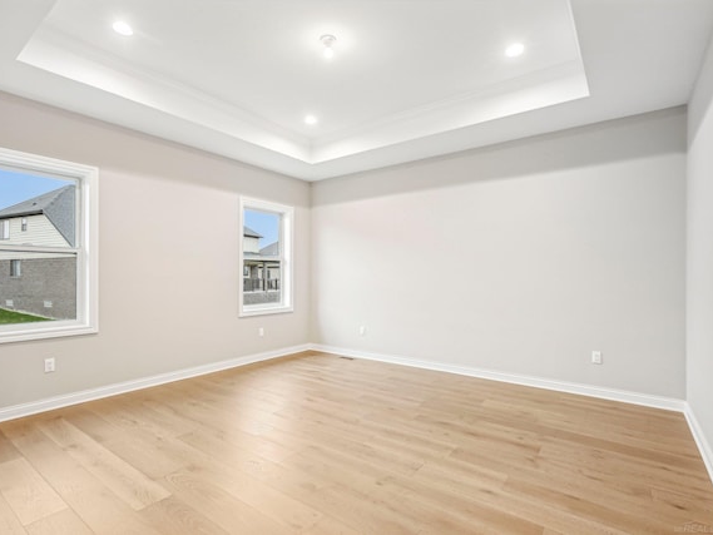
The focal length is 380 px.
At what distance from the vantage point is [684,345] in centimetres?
341

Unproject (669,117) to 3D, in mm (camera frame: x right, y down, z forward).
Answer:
(2764, -1331, 3468)

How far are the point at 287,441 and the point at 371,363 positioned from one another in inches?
97.0

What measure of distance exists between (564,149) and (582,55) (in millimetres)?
1447

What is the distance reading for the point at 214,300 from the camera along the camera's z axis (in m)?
4.59

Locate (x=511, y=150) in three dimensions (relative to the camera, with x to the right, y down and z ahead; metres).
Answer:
(1.71, -1.29, 4.27)

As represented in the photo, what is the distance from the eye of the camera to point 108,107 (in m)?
3.30

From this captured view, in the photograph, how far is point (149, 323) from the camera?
395cm

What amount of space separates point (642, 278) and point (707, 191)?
1.21m

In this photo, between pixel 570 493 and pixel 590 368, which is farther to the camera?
pixel 590 368

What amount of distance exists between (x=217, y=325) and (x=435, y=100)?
3554 millimetres

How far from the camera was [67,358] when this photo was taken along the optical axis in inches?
131

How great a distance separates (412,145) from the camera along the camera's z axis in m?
4.40

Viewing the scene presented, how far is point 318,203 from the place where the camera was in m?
5.94

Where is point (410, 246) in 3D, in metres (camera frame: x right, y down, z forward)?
(0.70, -0.28, 5.01)

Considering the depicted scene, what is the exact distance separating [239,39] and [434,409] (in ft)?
11.2

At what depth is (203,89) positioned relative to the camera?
3.60m

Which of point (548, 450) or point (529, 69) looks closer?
point (548, 450)

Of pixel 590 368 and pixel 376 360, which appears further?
pixel 376 360

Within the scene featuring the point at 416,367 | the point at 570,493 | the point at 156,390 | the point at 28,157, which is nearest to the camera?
the point at 570,493

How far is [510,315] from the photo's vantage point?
4.26m

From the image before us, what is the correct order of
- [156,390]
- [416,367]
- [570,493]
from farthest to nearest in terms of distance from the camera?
[416,367], [156,390], [570,493]

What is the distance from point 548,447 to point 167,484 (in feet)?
7.98
